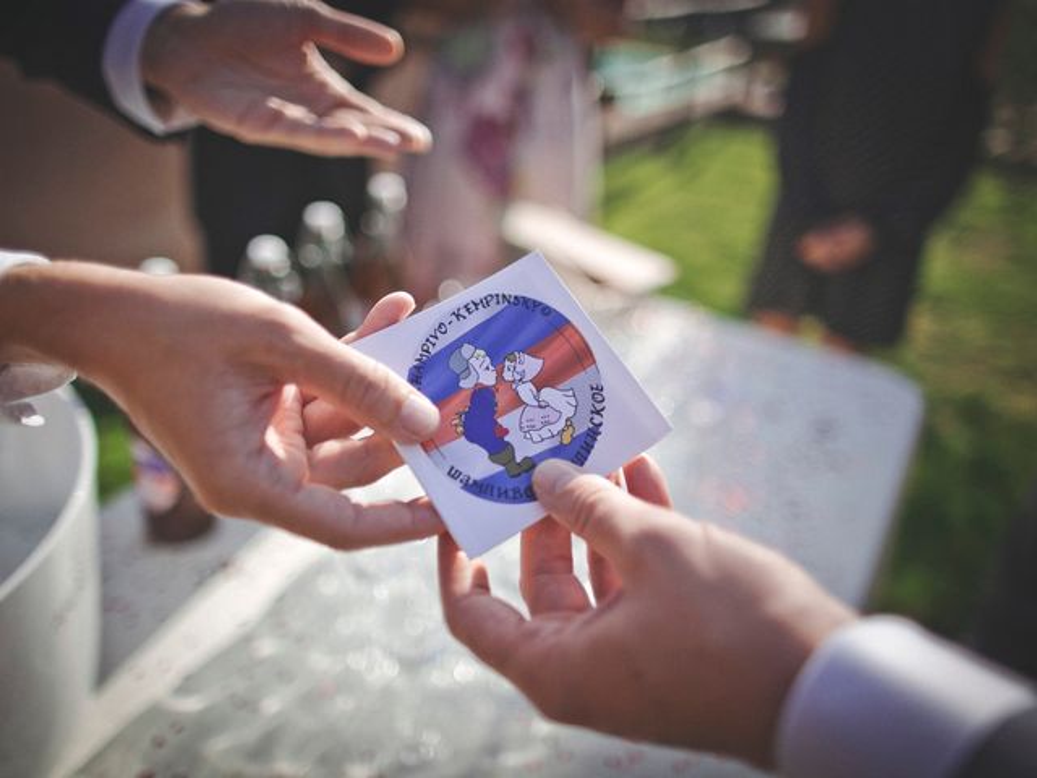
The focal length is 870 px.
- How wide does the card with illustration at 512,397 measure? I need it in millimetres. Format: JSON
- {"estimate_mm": 100}
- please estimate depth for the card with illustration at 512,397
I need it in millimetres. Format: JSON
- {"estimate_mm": 312}
